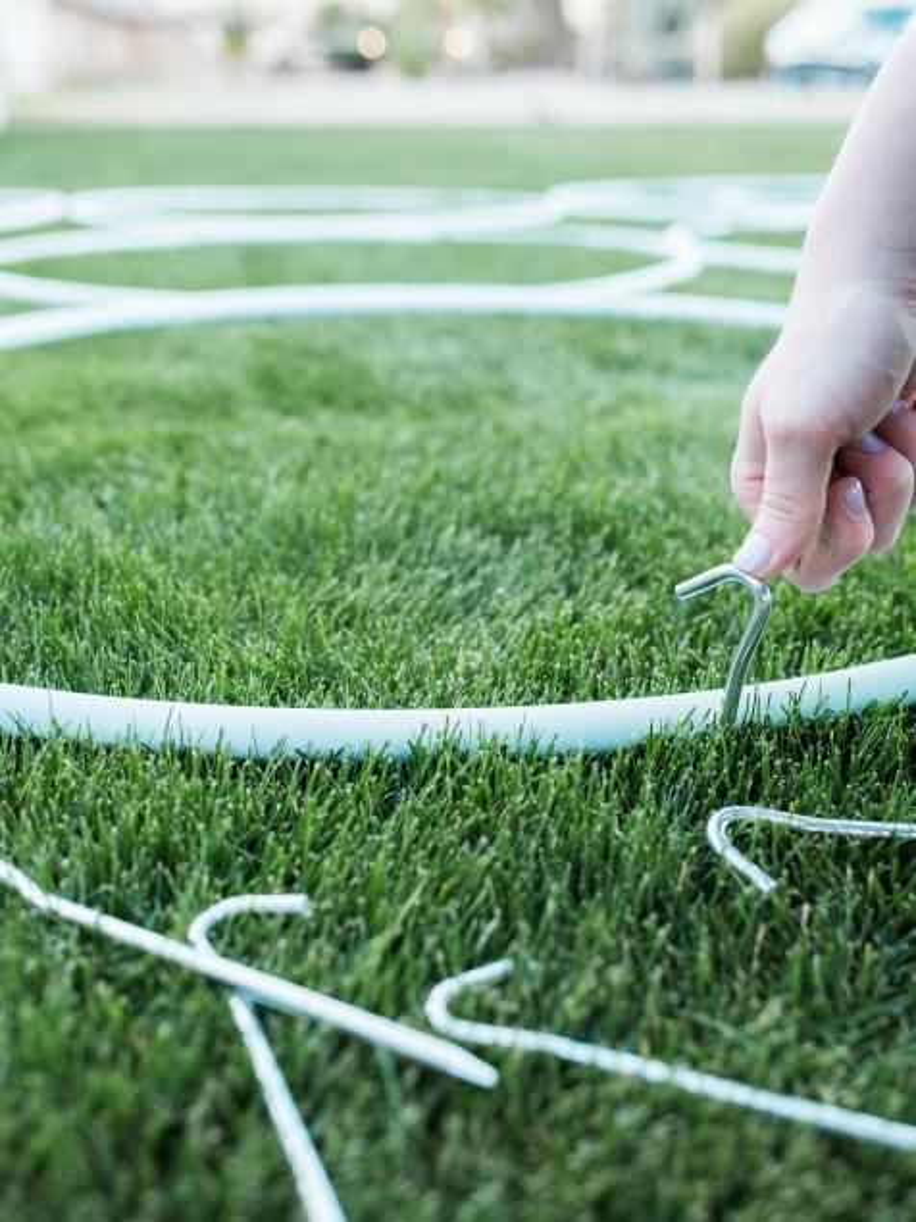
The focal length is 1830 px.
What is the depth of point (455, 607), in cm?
89.7
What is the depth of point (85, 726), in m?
0.74
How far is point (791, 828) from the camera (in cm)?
69.6
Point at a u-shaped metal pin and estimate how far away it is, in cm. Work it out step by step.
Pixel: (749, 630)
Opposite edges: (728, 564), (736, 720)
Apparent size = √((736 − 728)² + (720 − 564)²) = 156 px
Physical size ≈ 6.2 cm
Distance from the camera = focal length × physical size ÷ apparent size = 1830 × 6.2 ÷ 156 = 72.7 cm
